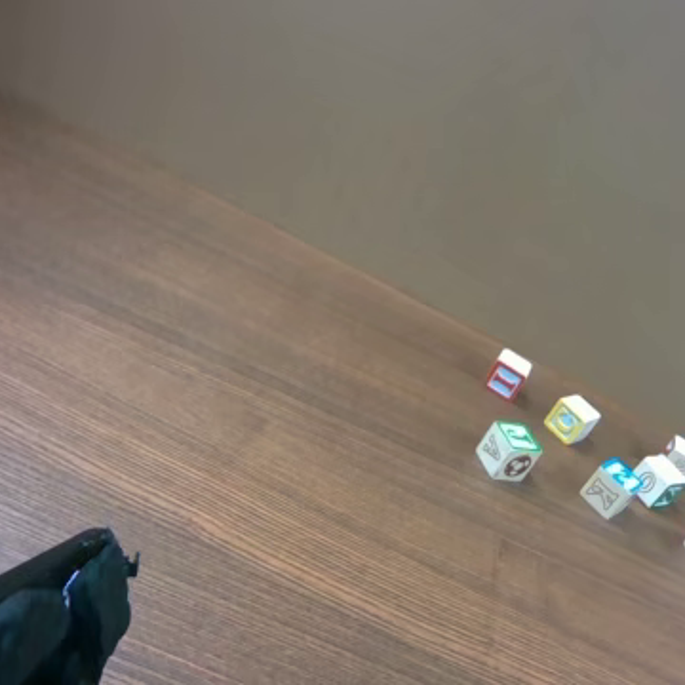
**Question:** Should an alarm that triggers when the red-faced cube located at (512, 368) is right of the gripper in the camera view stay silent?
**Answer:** No

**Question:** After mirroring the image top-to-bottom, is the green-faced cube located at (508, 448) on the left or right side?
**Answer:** Right

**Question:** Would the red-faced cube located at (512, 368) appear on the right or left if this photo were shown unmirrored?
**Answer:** Right

